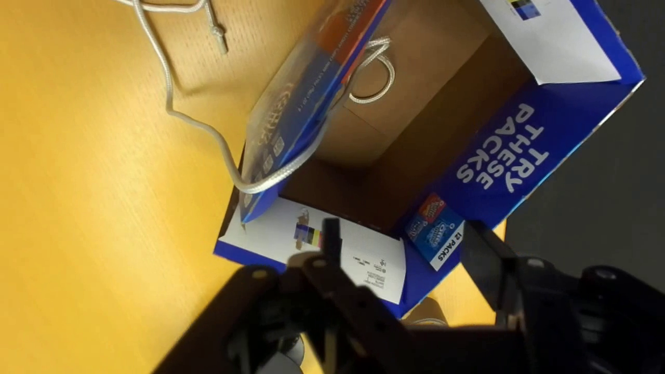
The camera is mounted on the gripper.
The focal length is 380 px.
point-to-point distance the surface at <573, 95>–the surface at <397, 321>: 25.8 centimetres
less depth (the surface at <397, 321> vs the surface at <295, 344>): the surface at <397, 321>
measured depth of the surface at <585, 316>: 11.4 centimetres
depth at the surface at <533, 345>: 7.9 centimetres
